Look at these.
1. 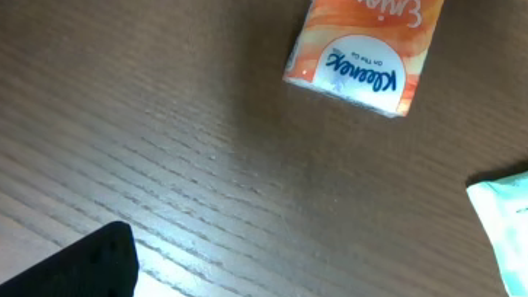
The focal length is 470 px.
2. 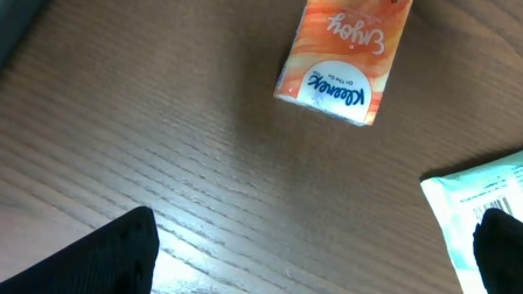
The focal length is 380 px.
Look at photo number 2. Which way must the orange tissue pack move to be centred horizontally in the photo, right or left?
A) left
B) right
A
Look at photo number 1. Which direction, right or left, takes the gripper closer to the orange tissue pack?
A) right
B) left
A
